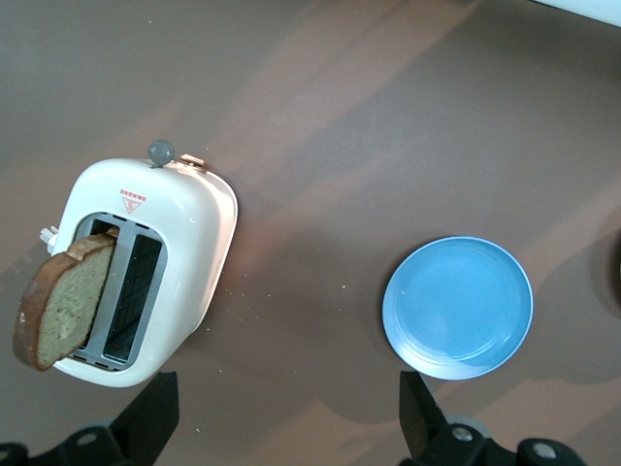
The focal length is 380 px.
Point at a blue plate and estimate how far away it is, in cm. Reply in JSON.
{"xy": [456, 305], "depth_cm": 51.9}
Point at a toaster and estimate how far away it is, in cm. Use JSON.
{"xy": [185, 233], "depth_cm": 34.5}
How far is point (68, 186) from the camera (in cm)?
50.1
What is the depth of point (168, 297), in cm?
35.4
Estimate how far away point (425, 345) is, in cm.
52.7
